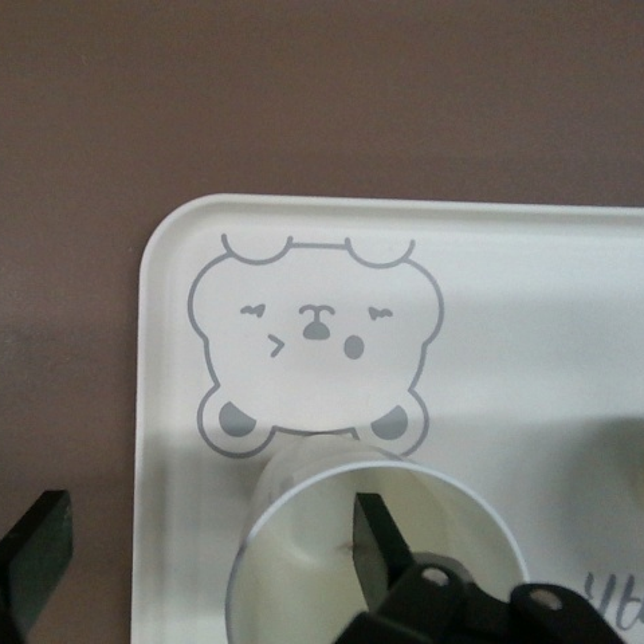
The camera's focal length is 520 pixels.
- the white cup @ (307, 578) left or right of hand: right
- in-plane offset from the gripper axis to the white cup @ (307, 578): 4 centimeters to the right, then 4 centimeters down
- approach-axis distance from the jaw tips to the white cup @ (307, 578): 4 centimeters
